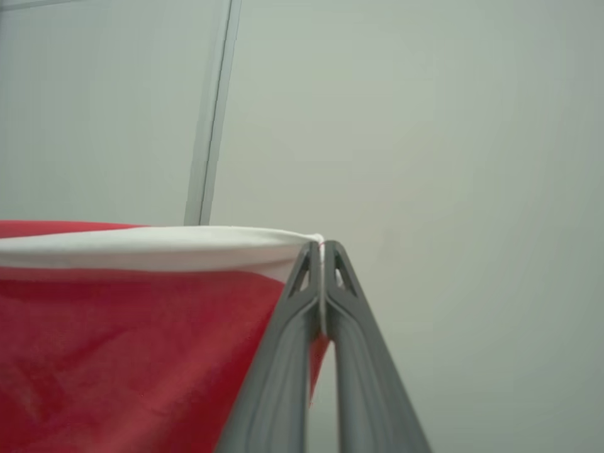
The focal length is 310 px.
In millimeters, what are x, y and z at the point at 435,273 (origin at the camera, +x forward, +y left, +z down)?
(582, -255, 90)

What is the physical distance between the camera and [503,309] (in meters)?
0.55

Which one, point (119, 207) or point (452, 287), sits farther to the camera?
point (119, 207)

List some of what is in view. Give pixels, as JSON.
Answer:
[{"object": "garment", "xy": [66, 339]}]

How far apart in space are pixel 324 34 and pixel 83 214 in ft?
2.53

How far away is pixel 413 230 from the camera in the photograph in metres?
0.59

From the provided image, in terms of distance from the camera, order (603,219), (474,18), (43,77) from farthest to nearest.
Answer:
(43,77)
(474,18)
(603,219)

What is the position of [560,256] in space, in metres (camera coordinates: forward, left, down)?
(0.514, -0.448, 0.052)

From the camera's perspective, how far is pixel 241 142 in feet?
2.32

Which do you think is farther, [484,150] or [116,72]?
[116,72]

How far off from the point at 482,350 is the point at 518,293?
0.12m

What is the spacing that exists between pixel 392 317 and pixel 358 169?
30.4 cm

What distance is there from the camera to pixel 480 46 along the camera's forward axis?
543 mm

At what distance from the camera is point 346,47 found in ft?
2.05

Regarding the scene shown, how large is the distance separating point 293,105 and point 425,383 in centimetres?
62.8

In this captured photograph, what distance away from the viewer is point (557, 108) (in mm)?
507

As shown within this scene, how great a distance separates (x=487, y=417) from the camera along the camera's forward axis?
0.56 m

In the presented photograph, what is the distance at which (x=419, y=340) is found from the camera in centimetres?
59.5
